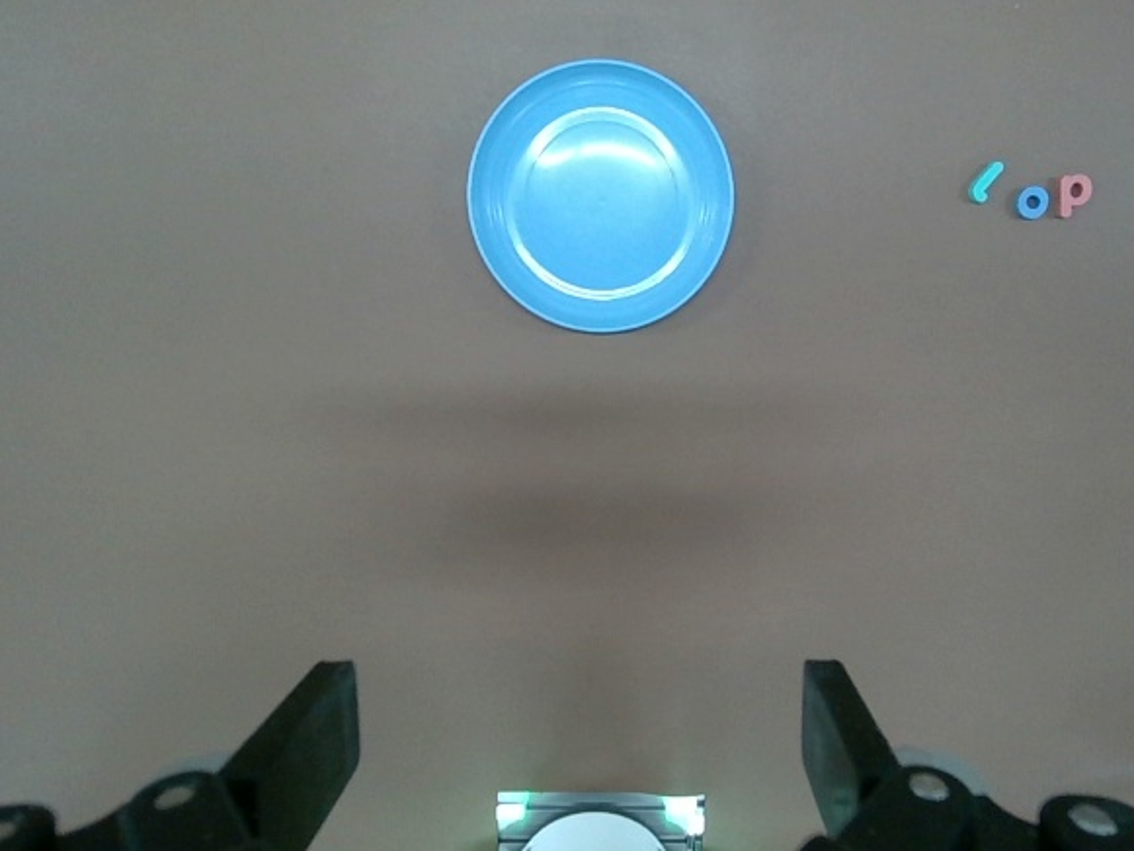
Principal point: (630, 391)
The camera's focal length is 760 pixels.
- Tell me the x, y and z of the pink letter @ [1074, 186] as seen from the camera, in mm, with x forward, y right, z down.
= (596, 352, -163)
